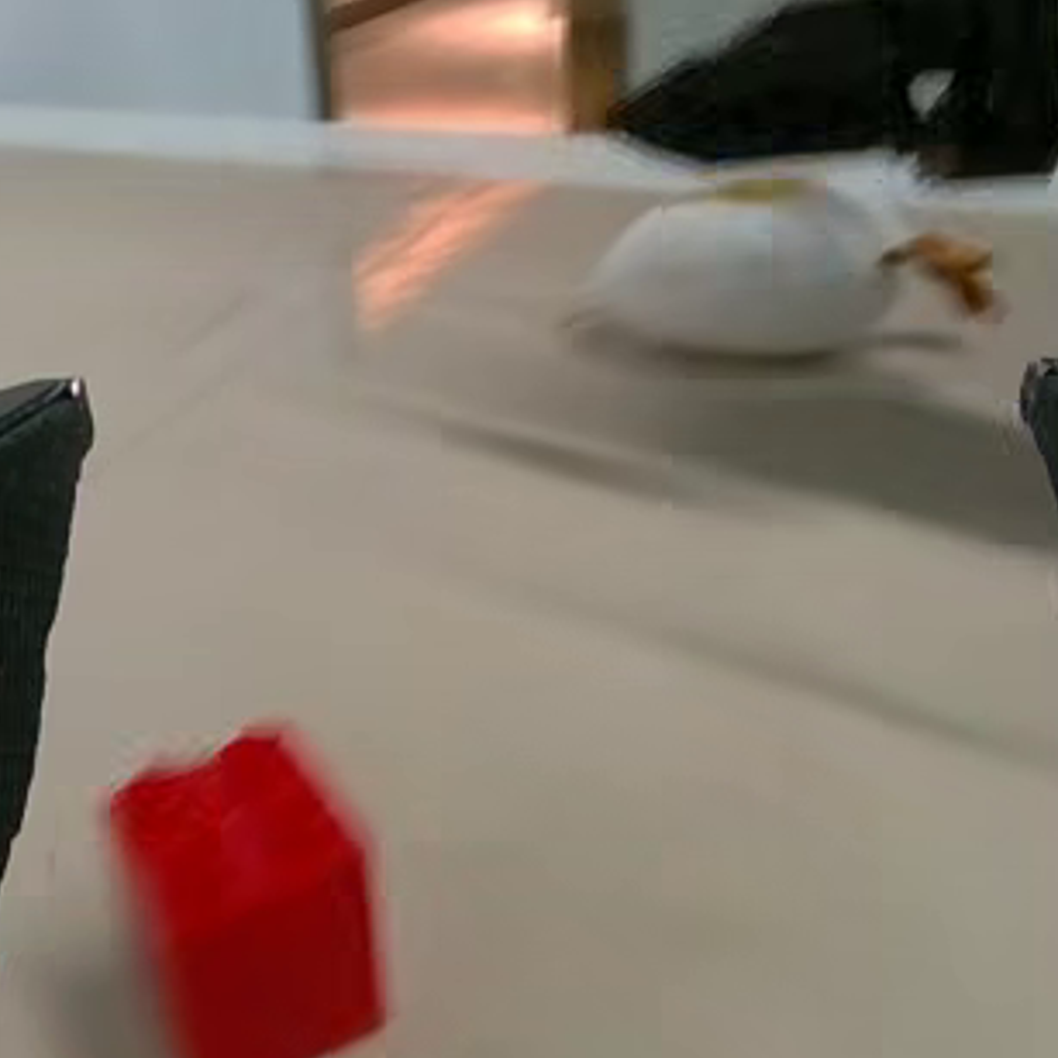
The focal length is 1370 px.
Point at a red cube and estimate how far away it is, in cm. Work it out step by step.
Pixel: (239, 852)
Opposite edges: (147, 950), (366, 877)
Apparent size = sqrt((366 - 147)**2 + (950 - 877)**2) = 231 px
Physical size ~ 3.0 cm
Depth = focal length * physical size / apparent size = 1370 * 3.0 / 231 = 17.8 cm
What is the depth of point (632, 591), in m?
0.309
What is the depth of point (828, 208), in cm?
38.6
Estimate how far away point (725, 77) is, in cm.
31.8
